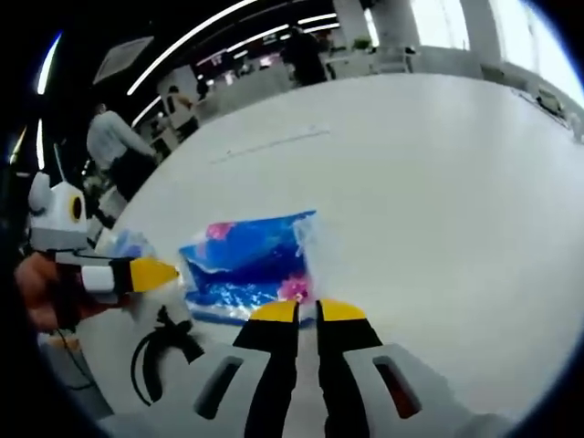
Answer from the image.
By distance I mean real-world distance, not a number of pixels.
- What's the as-the-crow-flies distance from the spot at [206, 300] to the spot at [432, 140]?
- 34.0 centimetres
- how far between the spot at [172, 294] and the spot at [160, 278]
- 6.1 centimetres
- Note to self: check how much farther the spot at [432, 140] is from the camera than the spot at [249, 265].
- 7.4 centimetres
- Which is further into the scene, the spot at [172, 294] or the spot at [206, 300]?
- the spot at [172, 294]
